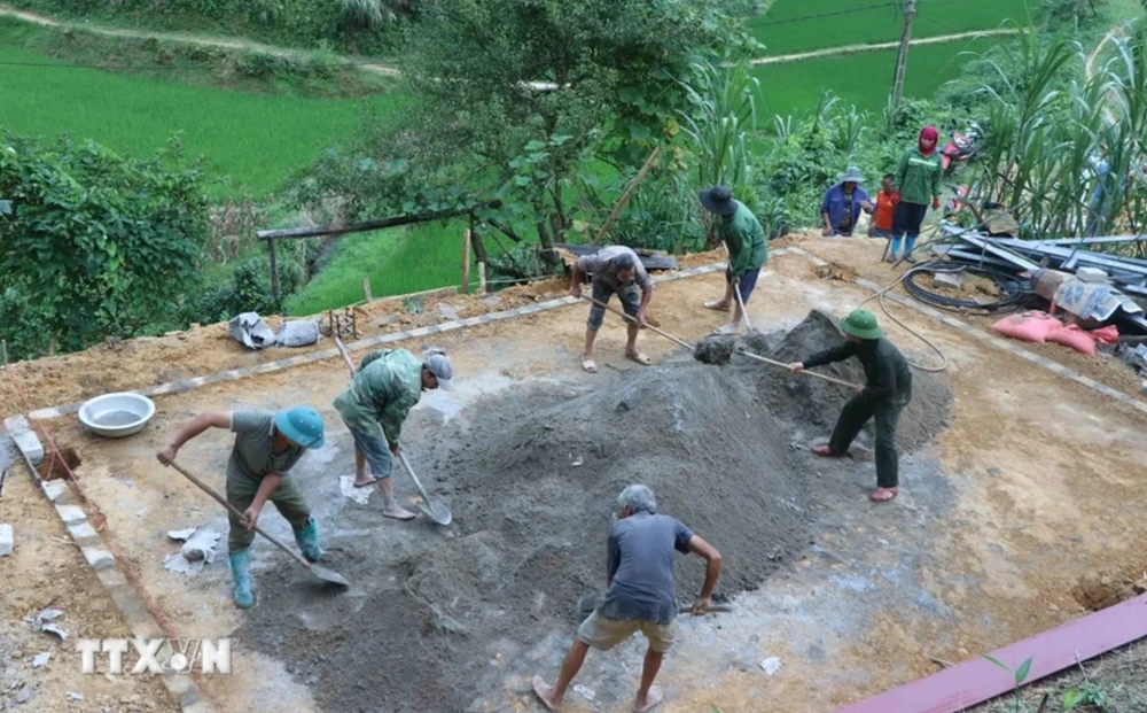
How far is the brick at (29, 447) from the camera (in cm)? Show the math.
Endpoints: (19, 432), (39, 464)
Actual span ≈ 23.4 cm
Span in pixels = √((39 − 19)² + (464 − 432)²) = 38 px
Focal length ≈ 1030 px
Depth = focal length × actual span ÷ span in pixels = 1030 × 23.4 ÷ 38 = 634.3 cm
